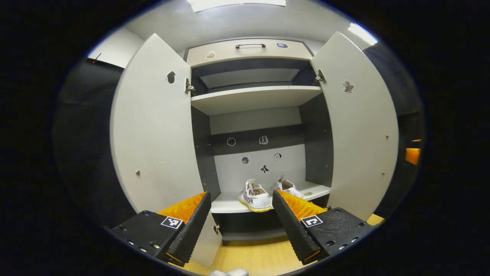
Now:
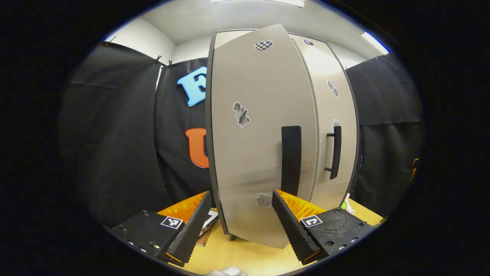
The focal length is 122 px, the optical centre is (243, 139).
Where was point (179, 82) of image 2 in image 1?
hidden
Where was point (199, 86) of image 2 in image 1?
hidden
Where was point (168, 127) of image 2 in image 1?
hidden
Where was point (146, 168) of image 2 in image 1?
hidden
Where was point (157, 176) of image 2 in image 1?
hidden
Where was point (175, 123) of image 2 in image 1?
hidden
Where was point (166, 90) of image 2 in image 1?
hidden
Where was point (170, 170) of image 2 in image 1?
hidden
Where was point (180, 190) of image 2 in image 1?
hidden
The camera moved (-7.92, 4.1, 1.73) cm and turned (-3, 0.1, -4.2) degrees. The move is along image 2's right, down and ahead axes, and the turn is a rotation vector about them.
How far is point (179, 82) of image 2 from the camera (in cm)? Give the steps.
Same point in image 1: hidden, so can't triangulate
Estimated depth ≈ 74.9 cm
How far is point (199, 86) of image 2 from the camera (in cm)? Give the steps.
Same point in image 1: hidden, so can't triangulate
Estimated depth ≈ 77.4 cm
